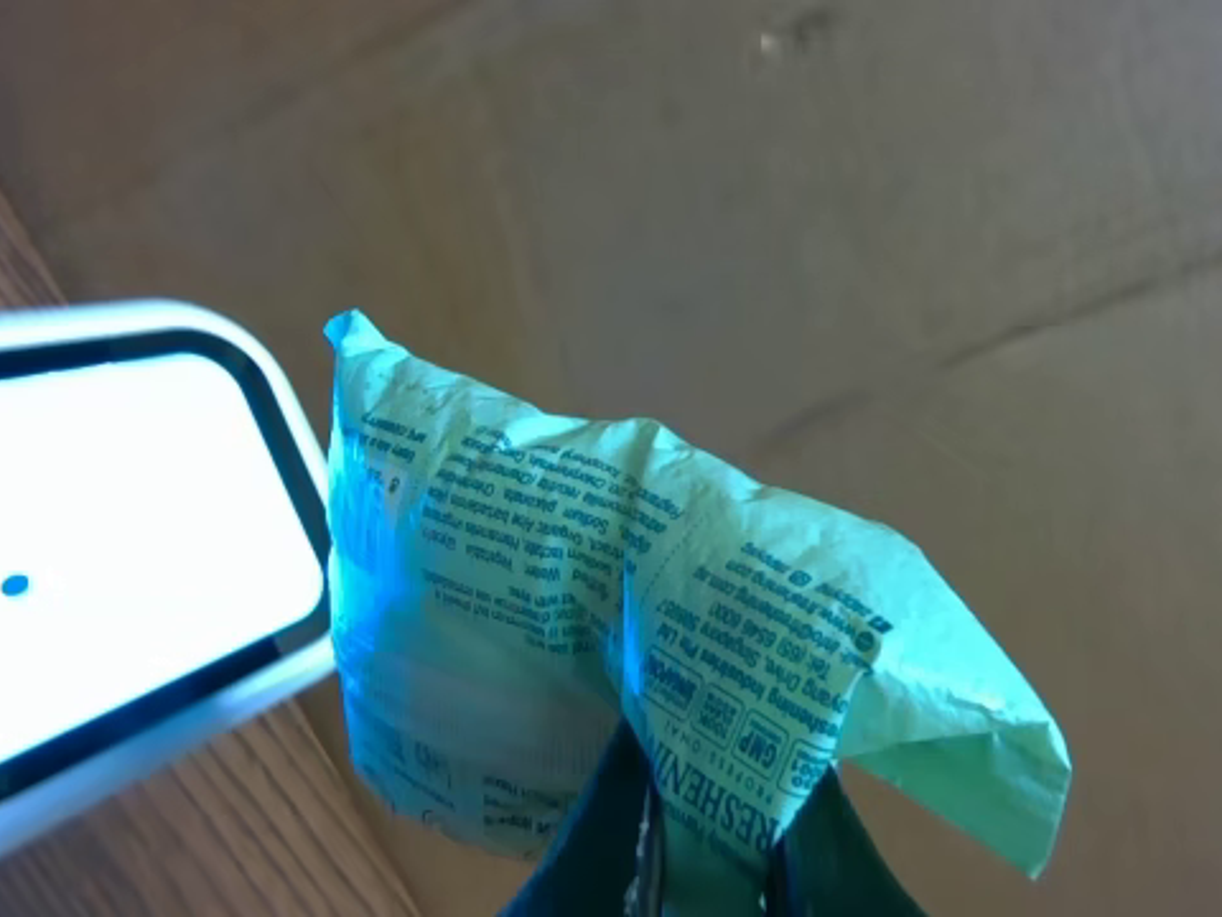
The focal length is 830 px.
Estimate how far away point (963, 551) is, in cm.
24.2
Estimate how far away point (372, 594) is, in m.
0.099
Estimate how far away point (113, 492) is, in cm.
15.7
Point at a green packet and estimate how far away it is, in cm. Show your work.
Pixel: (581, 582)
Edge pixels: (335, 548), (1061, 817)
Span in the image = √((1061 − 335)² + (817 − 548)²) = 774 px
Physical span ≈ 9.0 cm
Distance = focal length × physical span / span in the image = 830 × 9.0 / 774 = 9.7 cm
